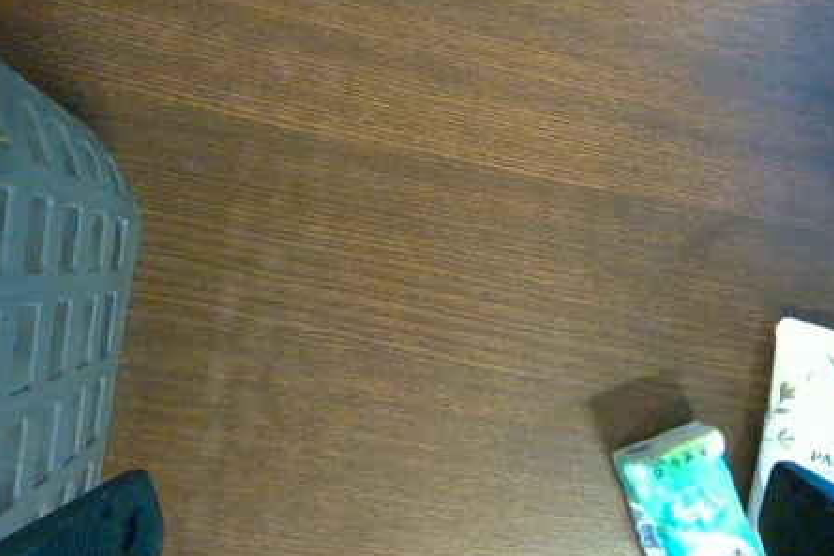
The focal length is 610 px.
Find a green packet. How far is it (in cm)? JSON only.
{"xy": [699, 540], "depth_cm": 29.7}
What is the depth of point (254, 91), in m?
0.310
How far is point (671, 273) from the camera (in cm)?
33.2
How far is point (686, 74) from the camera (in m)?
0.331
